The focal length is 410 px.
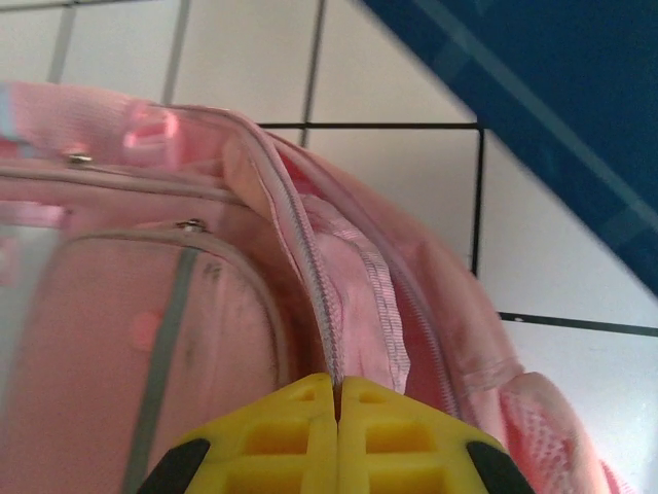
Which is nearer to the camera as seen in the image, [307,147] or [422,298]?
[422,298]

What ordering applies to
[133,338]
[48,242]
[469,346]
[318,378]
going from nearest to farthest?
[318,378] → [469,346] → [133,338] → [48,242]

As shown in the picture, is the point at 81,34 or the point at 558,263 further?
the point at 81,34

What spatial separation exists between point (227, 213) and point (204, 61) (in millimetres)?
128

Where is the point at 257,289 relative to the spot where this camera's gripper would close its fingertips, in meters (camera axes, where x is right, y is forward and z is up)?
(-0.033, 0.089, 0.016)

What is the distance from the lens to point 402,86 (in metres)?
0.233

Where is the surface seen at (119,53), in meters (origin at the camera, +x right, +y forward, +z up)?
(-0.147, 0.286, 0.139)

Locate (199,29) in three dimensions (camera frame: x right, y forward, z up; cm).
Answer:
(-8.6, 27.3, 14.9)

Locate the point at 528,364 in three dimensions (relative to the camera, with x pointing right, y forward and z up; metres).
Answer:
(0.097, 0.193, -0.055)

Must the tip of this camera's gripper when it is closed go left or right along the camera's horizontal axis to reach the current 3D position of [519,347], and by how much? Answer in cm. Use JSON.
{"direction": "right", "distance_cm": 9.2}

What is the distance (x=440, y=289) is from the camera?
0.166 meters

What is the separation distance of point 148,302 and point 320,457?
0.157m

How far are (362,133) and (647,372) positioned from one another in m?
0.182

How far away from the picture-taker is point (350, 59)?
243 mm

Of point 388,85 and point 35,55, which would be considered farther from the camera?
point 35,55

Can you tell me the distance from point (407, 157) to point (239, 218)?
98 millimetres

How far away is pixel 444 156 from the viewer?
0.220 meters

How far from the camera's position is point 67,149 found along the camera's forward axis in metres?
0.232

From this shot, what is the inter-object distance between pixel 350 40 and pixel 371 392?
0.226m

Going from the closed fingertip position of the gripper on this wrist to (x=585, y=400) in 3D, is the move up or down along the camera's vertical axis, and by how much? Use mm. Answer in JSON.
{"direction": "down", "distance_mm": 36}

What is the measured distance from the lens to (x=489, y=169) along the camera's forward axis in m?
0.213

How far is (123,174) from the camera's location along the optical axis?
222 millimetres

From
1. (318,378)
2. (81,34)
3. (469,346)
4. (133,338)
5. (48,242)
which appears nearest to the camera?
(318,378)

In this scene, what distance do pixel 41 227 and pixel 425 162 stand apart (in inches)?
8.55

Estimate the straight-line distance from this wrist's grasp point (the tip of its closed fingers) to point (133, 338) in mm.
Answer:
135

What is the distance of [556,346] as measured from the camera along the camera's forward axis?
0.630 feet

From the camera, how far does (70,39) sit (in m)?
0.299
